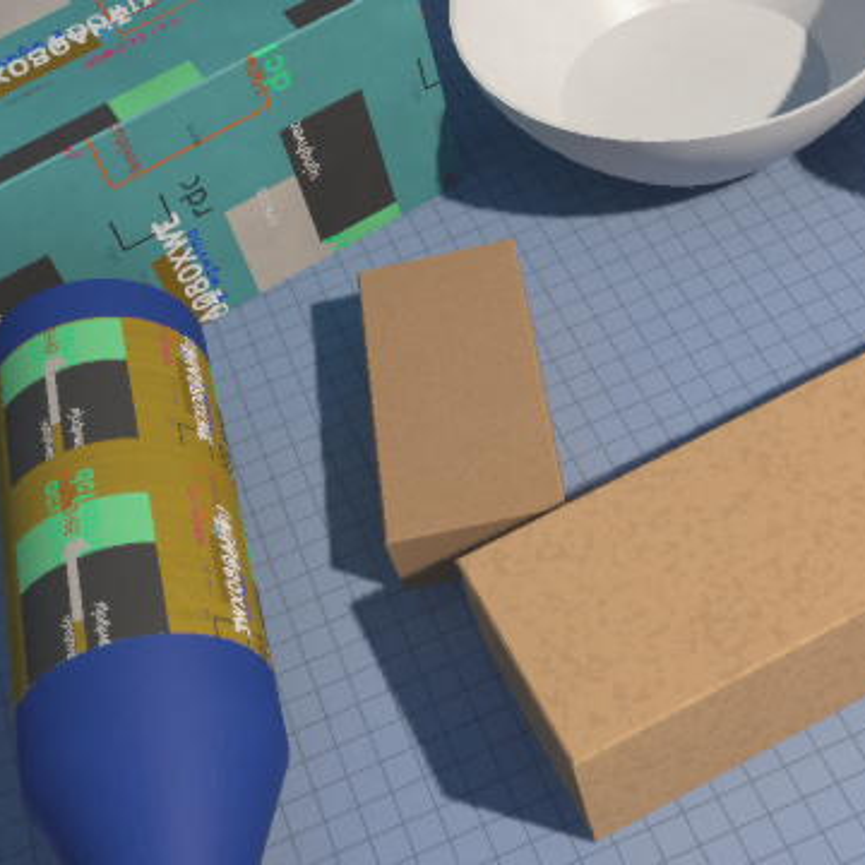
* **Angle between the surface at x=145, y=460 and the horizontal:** 31 degrees
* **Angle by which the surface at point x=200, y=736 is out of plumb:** 47 degrees
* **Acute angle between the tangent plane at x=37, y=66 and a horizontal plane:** 0 degrees
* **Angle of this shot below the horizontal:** 51 degrees
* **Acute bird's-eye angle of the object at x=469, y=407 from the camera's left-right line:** 84 degrees
